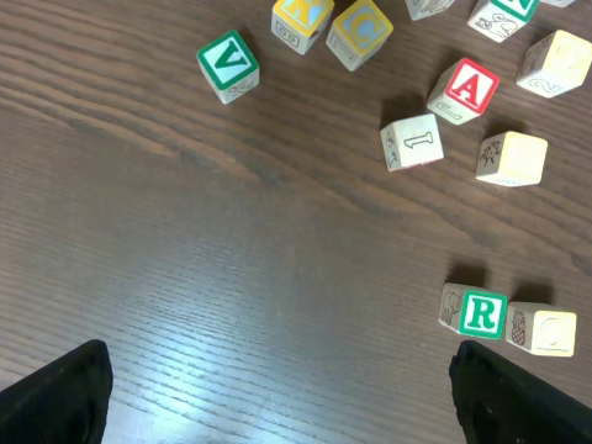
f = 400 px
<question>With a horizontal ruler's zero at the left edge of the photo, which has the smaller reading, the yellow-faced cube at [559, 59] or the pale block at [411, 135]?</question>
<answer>The pale block.</answer>
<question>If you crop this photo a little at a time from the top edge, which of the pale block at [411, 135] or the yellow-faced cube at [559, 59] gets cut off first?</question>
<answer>The yellow-faced cube.</answer>
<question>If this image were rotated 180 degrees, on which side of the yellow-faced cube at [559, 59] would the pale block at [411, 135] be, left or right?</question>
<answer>Right.</answer>
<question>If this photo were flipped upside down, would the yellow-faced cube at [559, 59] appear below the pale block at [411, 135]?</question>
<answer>Yes.</answer>
